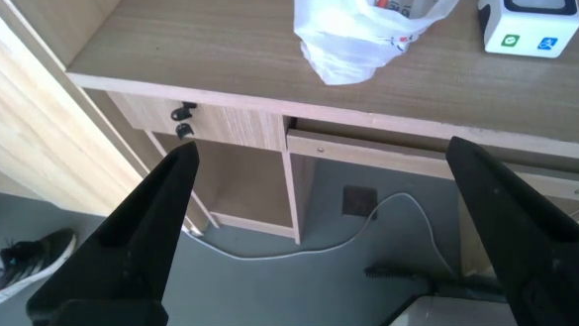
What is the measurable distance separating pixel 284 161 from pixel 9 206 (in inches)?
47.02

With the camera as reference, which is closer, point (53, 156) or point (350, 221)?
point (53, 156)

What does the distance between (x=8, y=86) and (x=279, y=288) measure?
31.84 inches

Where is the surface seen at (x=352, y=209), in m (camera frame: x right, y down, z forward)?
(0.213, 0.158, 1.080)

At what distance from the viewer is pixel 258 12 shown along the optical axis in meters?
0.525

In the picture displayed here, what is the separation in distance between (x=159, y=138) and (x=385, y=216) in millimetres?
752

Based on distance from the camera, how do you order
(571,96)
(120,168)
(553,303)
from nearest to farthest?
(553,303), (571,96), (120,168)

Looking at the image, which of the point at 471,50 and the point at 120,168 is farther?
the point at 120,168

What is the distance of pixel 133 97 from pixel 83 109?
9.5 centimetres

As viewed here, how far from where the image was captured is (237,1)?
54.4 cm

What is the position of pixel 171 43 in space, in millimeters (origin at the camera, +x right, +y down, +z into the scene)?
(-182, -185, 493)

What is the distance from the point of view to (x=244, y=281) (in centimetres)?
99.6

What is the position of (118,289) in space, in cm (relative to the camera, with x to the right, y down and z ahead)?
(-3.9, 2.9, 7.3)

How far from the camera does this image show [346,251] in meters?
1.019

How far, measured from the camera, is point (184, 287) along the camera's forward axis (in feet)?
3.285

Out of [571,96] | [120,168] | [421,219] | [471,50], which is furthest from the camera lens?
[421,219]

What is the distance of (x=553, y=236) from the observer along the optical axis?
0.275ft

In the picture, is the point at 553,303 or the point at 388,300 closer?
the point at 553,303

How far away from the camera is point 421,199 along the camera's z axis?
1.091m

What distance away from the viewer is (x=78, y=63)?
18.83 inches

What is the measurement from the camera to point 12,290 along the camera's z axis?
3.331 ft

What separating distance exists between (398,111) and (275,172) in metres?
0.665

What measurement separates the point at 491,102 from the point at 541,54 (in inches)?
4.62
